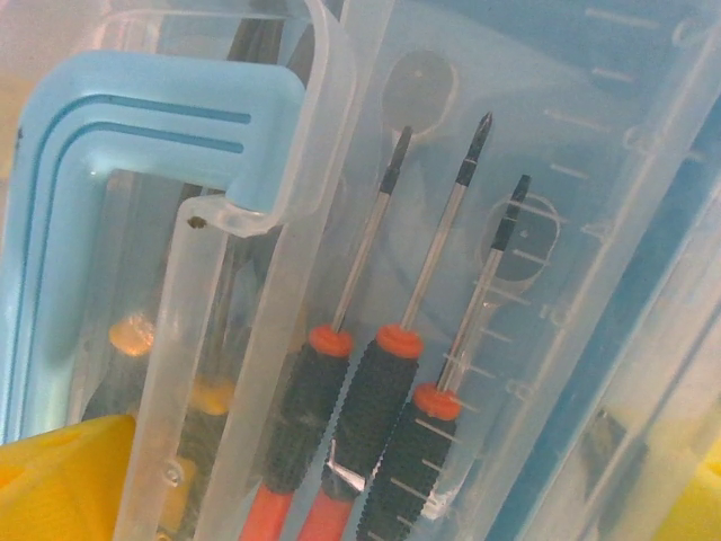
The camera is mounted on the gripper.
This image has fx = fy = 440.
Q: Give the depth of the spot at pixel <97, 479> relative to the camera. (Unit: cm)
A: About 8.4 centimeters
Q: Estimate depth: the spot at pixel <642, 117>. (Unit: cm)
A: About 13.8 centimeters
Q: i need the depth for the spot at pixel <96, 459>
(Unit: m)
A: About 0.083 meters
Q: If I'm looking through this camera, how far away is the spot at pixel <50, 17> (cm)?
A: About 22.8 centimeters
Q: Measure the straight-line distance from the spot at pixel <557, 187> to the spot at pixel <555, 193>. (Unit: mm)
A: About 2 millimeters
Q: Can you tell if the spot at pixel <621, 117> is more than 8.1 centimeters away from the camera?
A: Yes
